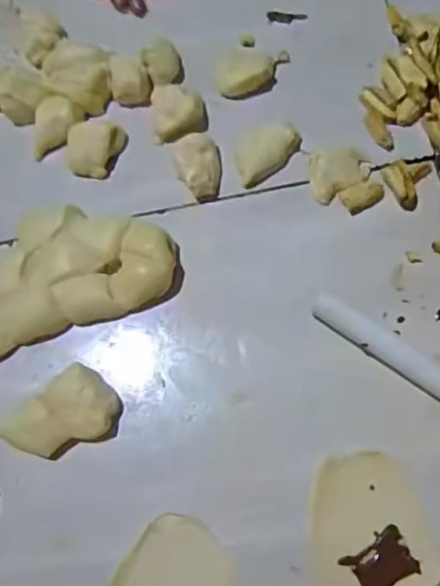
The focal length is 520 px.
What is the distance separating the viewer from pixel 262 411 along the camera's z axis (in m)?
0.43

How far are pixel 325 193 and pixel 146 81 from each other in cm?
21.1

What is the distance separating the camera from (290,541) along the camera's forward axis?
39.6cm

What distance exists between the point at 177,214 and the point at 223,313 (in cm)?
10.8

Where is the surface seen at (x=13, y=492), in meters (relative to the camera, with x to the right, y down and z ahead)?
(-0.162, 0.165, 0.439)

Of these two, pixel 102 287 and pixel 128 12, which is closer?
pixel 102 287

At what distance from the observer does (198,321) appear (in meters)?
0.47

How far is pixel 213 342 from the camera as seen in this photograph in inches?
18.28

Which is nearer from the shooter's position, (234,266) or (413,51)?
(234,266)

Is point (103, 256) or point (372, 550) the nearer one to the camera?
point (372, 550)

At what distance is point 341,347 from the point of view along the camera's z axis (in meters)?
0.44

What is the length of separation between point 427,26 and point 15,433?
1.785 feet

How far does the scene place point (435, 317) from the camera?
44.9 centimetres

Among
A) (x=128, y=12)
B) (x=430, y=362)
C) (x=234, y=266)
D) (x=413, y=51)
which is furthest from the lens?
(x=128, y=12)

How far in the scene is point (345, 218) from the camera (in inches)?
19.41

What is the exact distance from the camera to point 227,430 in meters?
0.43

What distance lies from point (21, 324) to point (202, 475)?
0.21 m

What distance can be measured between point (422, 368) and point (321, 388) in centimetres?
9.1

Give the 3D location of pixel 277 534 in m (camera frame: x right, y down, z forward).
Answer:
(0.047, 0.198, 0.399)

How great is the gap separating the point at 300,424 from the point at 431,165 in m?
0.28

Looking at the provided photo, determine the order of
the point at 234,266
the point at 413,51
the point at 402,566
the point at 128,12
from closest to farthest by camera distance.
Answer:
the point at 402,566 → the point at 234,266 → the point at 413,51 → the point at 128,12

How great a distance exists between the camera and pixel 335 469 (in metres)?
0.41

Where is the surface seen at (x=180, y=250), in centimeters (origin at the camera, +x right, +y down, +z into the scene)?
(-3.0, -3.4, 50.1)
